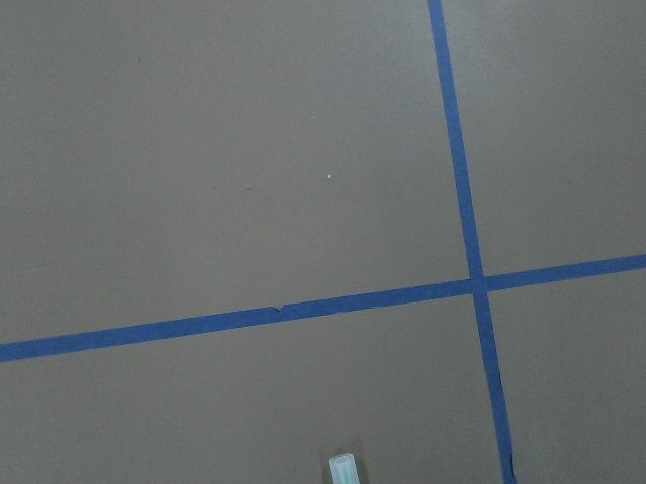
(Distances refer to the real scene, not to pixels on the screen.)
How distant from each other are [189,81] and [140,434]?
0.22 meters

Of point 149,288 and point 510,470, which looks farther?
point 510,470

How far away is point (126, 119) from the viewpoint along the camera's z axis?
0.946ft

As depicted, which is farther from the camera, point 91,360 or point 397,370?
point 397,370

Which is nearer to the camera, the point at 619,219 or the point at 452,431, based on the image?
the point at 452,431

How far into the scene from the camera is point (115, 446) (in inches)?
10.60

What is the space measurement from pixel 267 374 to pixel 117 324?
3.70 inches

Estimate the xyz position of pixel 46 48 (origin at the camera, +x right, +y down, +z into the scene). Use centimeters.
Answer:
(-16.8, -11.9, 28.4)

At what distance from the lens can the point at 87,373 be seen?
0.887 ft

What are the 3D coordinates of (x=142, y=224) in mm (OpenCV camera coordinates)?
(-109, -12, 284)

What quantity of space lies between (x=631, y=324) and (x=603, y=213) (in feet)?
0.27

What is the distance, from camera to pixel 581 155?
1.117ft

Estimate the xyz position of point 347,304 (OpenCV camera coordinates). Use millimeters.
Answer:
(16, 38, 300)

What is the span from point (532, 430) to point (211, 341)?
219 millimetres

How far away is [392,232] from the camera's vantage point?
31.0cm

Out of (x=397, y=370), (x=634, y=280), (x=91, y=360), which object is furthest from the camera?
(x=634, y=280)

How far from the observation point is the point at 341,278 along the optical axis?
0.30 metres

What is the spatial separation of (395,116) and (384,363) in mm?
165

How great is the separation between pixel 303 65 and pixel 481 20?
13.7cm

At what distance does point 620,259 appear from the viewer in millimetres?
337

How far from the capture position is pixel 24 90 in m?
0.28

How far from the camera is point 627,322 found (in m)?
0.33

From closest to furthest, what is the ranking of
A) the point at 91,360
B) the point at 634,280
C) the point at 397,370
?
the point at 91,360, the point at 397,370, the point at 634,280
